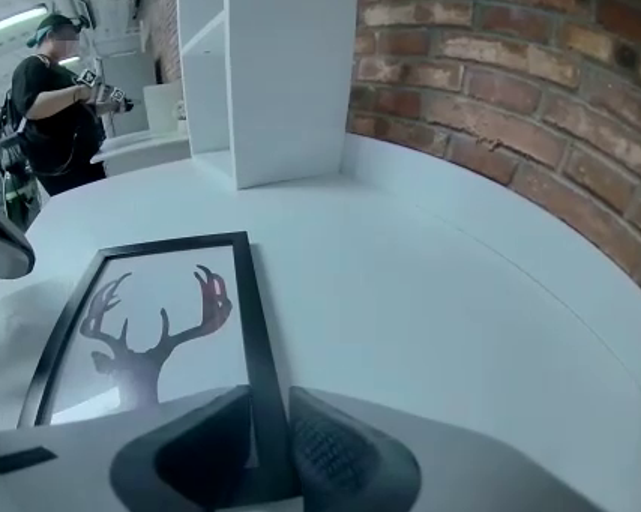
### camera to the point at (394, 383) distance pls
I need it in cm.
Around 12.4 centimetres

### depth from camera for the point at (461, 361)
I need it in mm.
Around 143 millimetres

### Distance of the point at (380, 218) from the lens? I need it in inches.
Around 11.9 inches

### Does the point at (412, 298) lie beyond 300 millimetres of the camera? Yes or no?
No

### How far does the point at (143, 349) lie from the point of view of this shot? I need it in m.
Around 0.101 metres

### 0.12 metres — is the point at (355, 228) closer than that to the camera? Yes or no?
No

